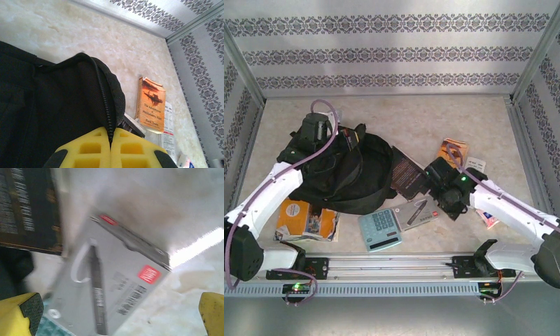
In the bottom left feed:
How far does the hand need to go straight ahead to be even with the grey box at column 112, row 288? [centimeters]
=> 5.3 cm ahead.
